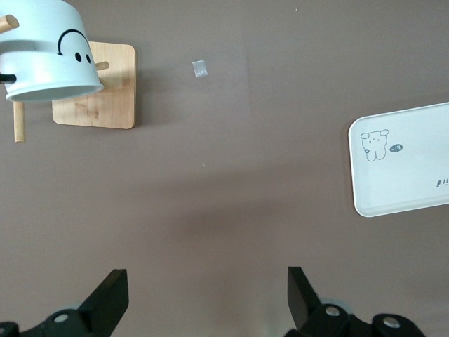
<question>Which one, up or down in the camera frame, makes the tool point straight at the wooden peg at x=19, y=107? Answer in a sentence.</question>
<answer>In the gripper's camera frame, the direction toward the wooden peg at x=19, y=107 is up.</answer>
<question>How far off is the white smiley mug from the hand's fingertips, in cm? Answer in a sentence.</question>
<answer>Distance from the claw tips to the white smiley mug is estimated at 25.7 centimeters.</answer>
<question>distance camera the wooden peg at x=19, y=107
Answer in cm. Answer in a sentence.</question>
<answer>The wooden peg at x=19, y=107 appears at a camera distance of 31.6 centimeters.</answer>
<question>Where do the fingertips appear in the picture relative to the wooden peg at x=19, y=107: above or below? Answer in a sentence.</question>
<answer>The fingertips appear below the wooden peg at x=19, y=107 in the picture.</answer>
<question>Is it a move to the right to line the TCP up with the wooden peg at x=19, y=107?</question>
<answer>No</answer>
